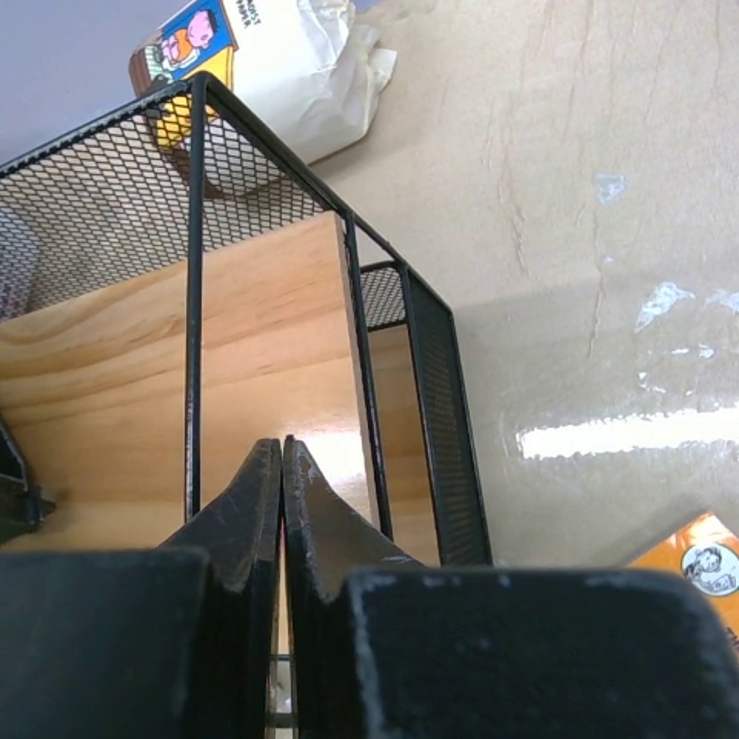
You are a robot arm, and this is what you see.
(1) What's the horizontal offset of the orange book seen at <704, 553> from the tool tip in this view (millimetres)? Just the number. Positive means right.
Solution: +188
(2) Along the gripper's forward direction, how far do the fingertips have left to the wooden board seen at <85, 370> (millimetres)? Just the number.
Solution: 91
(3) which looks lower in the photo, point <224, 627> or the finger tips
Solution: point <224, 627>
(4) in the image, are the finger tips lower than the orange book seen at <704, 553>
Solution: no
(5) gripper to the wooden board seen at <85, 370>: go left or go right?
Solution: left
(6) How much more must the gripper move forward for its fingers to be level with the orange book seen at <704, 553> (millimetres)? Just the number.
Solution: 30
